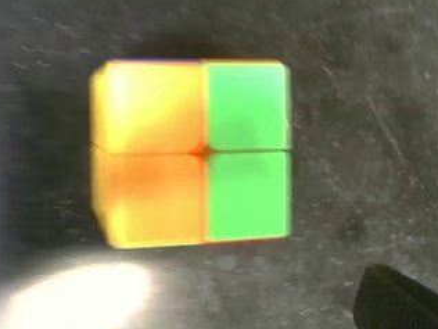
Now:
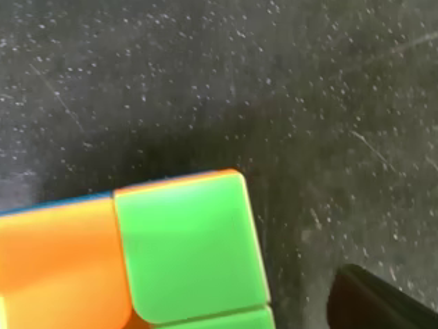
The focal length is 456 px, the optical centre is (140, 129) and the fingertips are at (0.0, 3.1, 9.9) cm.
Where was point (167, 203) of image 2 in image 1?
[238, 74]
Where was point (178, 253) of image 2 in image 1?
[240, 108]
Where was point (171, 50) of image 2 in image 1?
out of view
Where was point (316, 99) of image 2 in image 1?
[305, 38]
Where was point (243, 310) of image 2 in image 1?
[275, 150]
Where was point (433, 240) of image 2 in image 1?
[356, 151]
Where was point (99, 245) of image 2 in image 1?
[187, 93]
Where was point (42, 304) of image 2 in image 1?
[145, 126]
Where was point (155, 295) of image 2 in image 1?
[221, 132]
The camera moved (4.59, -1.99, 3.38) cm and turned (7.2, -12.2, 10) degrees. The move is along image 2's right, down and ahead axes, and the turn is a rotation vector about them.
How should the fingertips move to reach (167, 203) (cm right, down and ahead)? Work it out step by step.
Match in image 1: (238, 74)
Lens distortion: small
Without the rotation = (238, 74) rotated by (-7.2, 12.2, -10) degrees = (337, 104)
Shift in x = 337 - 167 = 170 px
Pixels from centre = 337 - 140 = 197 px
Depth = (focal length * move right - pixels from centre * move ahead) / shift = (456 * 4.59 - 197 * 3.38) / 170 = (2093.04 - 665.86) / 170 = 1427.18 / 170 = 8.4 cm
Right of the camera = (x - centre x) * depth / focal length = (167 - 140) * 8.4 / 456 = 0.5 cm
Down from the camera = (y - centre y) * depth / focal length = (203 - 129) * 8.4 / 456 = 1.4 cm
From the fingertips = (right, down, depth) - fingertips = (0.5, 1.4, 8.4) - (0.0, 3.1, 9.9) = (0.5, -1.7, -1.5) cm
Would closing now pinch that exact spot? no
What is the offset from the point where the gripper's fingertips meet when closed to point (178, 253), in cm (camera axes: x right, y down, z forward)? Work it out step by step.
Match in image 1: (240, 108)
Lens distortion: small
Without the rotation = (240, 108) rotated by (-7.2, 12.2, -10) degrees = (347, 139)
Shift in x = 347 - 178 = 169 px
Pixels from centre = 347 - 140 = 207 px
Depth = (focal length * move right - pixels from centre * move ahead) / shift = (456 * 4.59 - 207 * 3.38) / 169 = (2093.04 - 699.66) / 169 = 1393.38 / 169 = 8.2 cm
Right of the camera = (x - centre x) * depth / focal length = (178 - 140) * 8.2 / 456 = 0.7 cm
Down from the camera = (y - centre y) * depth / focal length = (253 - 129) * 8.2 / 456 = 2.2 cm
From the fingertips = (right, down, depth) - fingertips = (0.7, 2.2, 8.2) - (0.0, 3.1, 9.9) = (0.7, -0.9, -1.7) cm
Would closing now pinch that exact spot? maybe
